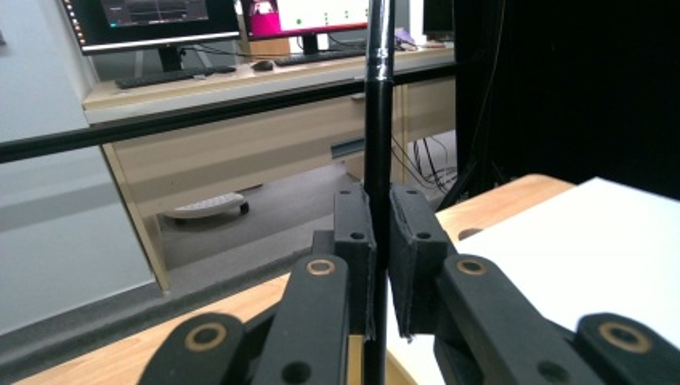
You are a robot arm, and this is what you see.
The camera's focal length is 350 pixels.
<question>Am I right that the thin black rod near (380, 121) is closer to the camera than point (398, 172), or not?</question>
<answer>Yes</answer>
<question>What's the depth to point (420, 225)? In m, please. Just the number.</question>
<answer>0.08</answer>
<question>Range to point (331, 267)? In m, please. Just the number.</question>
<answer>0.07</answer>
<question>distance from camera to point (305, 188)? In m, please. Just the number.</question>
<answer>2.14</answer>
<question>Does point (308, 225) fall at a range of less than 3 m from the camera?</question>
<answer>Yes</answer>
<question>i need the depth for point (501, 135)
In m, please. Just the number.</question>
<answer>1.44</answer>
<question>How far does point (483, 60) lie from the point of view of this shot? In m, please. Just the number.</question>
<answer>1.32</answer>
